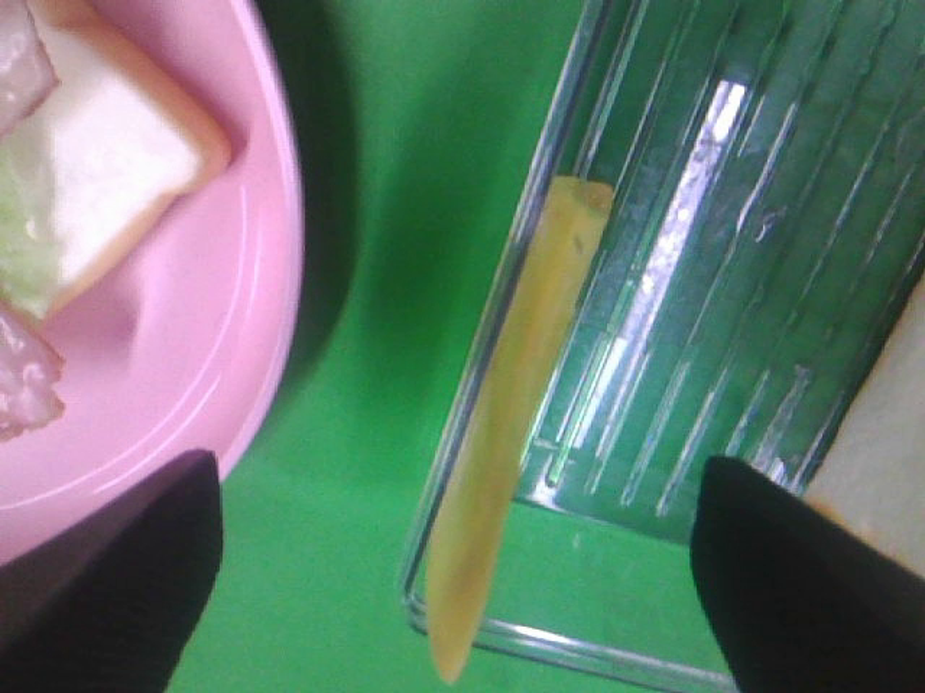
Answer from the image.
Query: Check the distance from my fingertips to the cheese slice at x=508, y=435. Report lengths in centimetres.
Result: 1.6 cm.
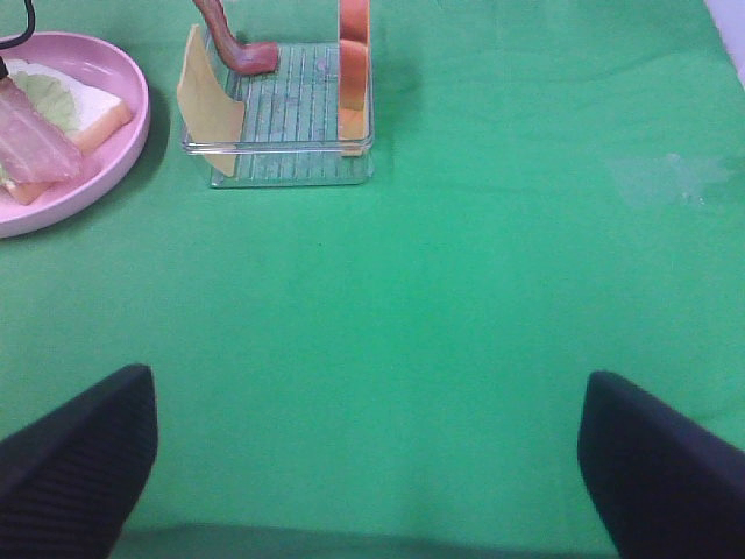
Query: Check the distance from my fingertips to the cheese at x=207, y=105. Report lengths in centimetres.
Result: 35.4 cm.
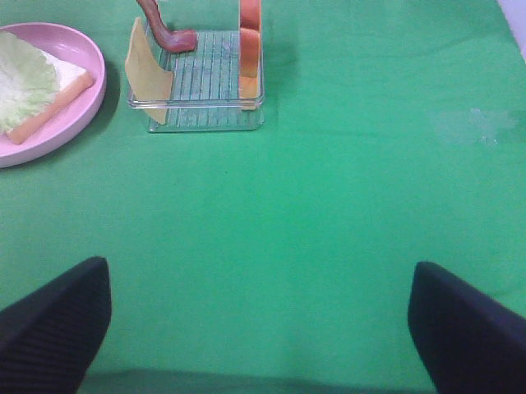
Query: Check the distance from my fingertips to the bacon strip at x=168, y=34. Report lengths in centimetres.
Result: 43.9 cm.
